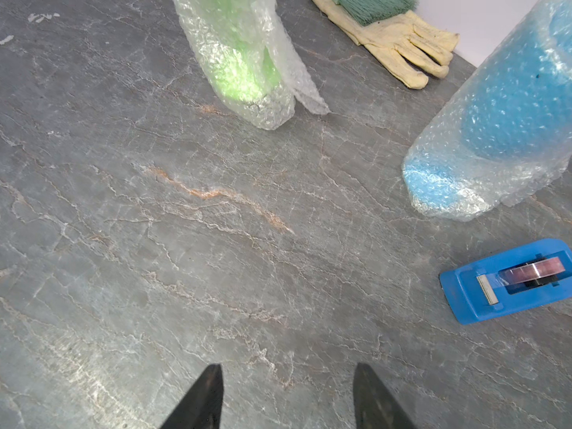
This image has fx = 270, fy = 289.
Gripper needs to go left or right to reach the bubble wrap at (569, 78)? Right
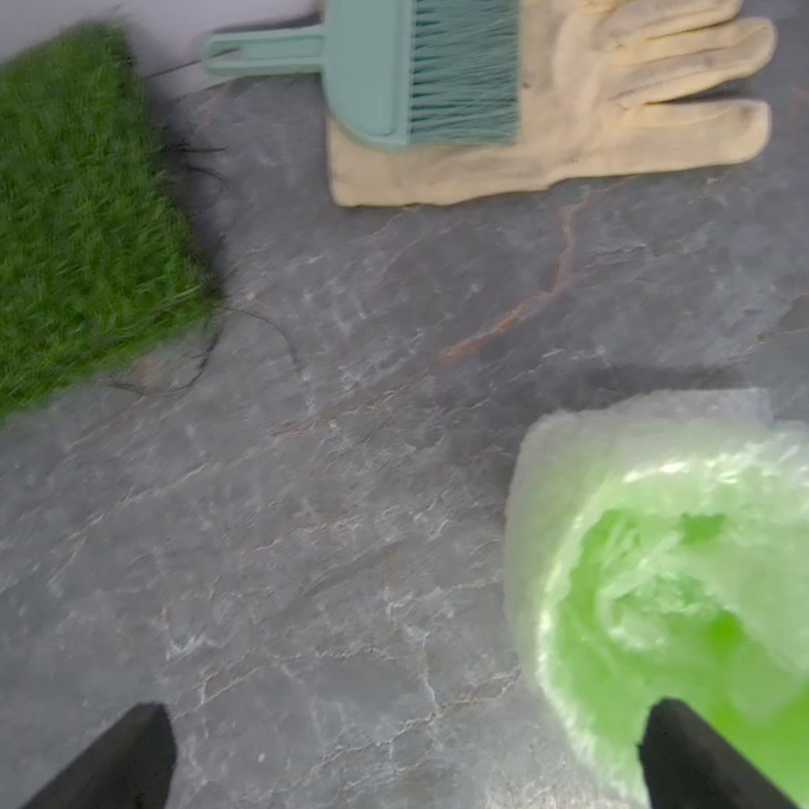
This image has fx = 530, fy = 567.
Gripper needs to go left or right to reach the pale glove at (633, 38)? Right
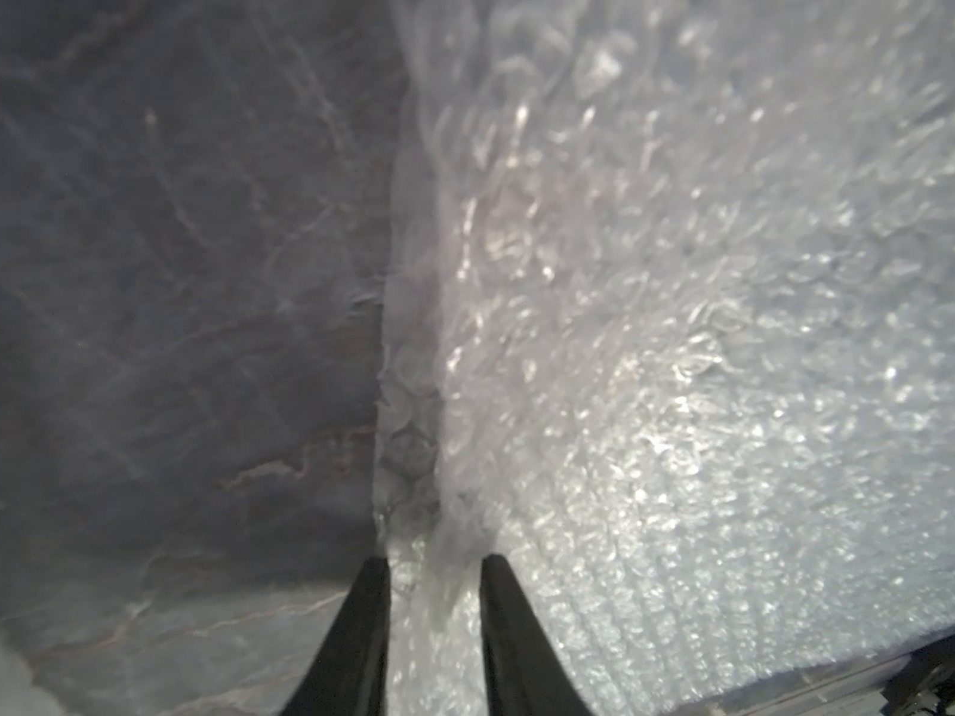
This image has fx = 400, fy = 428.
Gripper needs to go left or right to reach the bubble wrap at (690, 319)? Right
